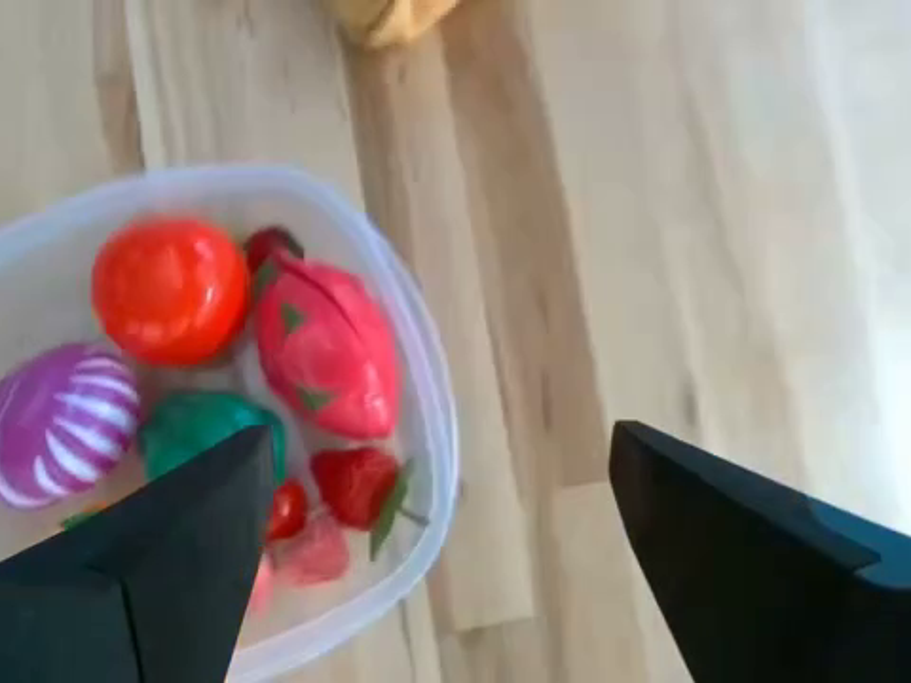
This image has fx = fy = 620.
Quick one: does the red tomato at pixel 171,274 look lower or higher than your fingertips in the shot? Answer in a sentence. In the shot, the red tomato at pixel 171,274 appears higher than the fingertips.
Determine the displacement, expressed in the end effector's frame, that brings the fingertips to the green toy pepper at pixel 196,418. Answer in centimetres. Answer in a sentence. The fingertips will meet the green toy pepper at pixel 196,418 after a gripper-frame move of 7.4 cm to the left, 3.8 cm down and 8.4 cm forward.
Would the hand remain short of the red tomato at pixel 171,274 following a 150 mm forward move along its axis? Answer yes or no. No
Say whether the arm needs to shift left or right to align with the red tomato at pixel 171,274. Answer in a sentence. The red tomato at pixel 171,274 is positioned to the gripper's left.
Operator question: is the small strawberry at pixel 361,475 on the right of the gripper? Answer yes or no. No
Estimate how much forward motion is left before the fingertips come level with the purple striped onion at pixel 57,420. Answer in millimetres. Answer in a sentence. Along the tool axis, the purple striped onion at pixel 57,420 sits beyond the tool tip by 73 mm.
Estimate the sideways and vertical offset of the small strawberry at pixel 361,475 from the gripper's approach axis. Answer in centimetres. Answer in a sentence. Aligning the claw with the small strawberry at pixel 361,475 in gripper coordinates takes 2.1 cm to the left and 6.2 cm down.
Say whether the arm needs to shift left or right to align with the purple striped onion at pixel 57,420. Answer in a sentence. For alignment with the purple striped onion at pixel 57,420, the direction of travel is left.
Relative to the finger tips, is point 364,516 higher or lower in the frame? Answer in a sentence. Point 364,516 is lower in the frame.
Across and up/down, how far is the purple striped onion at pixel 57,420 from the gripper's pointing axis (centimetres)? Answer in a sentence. In the gripper frame, pointing the fingers straight at the purple striped onion at pixel 57,420 calls for a shift of 11.3 cm to the left and 3.3 cm down.
